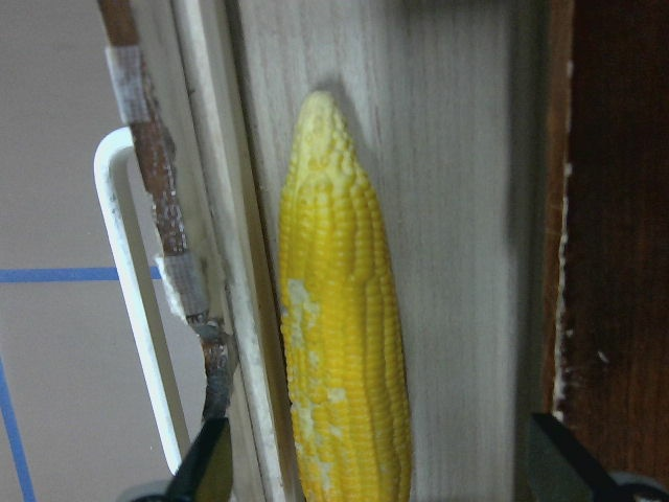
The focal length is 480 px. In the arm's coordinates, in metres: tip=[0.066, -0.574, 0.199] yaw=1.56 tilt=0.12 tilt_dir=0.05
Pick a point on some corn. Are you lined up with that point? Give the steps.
Corn: pixel (340, 321)
Going straight down, the gripper lands at: (370, 392)
Gap right in the picture ≈ -0.010 m
Gap up in the picture ≈ 0.029 m
Picture right, in the arm's axes = (cos(yaw), sin(yaw)) = (cos(1.56), sin(1.56)) = (0.011, 1.000)
Picture up, in the arm's axes = (-sin(yaw), cos(yaw)) = (-1.000, 0.011)
Move = gap right × picture right + gap up × picture up = -0.010 × (0.011, 1.000) + 0.029 × (-1.000, 0.011) = (-0.029, -0.010) m
New position = tip + move = (0.066, -0.574) + (-0.029, -0.010) = (0.037, -0.584) m
Distance to move = √((-0.029)² + (-0.010)²) = 0.031 m
Lined up (within 0.02 m)? 0.031 ≥ 0.02, so no
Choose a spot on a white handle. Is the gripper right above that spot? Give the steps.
White handle: pixel (115, 151)
Going straight down, the gripper lands at: (370, 392)
Gap right in the picture ≈ -0.091 m
Gap up in the picture ≈ 0.090 m
Picture right, in the arm's axes = (cos(yaw), sin(yaw)) = (cos(1.56), sin(1.56)) = (0.011, 1.000)
Picture up, in the arm's axes = (-sin(yaw), cos(yaw)) = (-1.000, 0.011)
Move = gap right × picture right + gap up × picture up = -0.091 × (0.011, 1.000) + 0.090 × (-1.000, 0.011) = (-0.091, -0.090) m
New position = tip + move = (0.066, -0.574) + (-0.091, -0.090) = (-0.025, -0.664) m
Distance to move = √((-0.091)² + (-0.090)²) = 0.128 m
Lined up (within 0.02 m)? 0.128 ≥ 0.02, so no
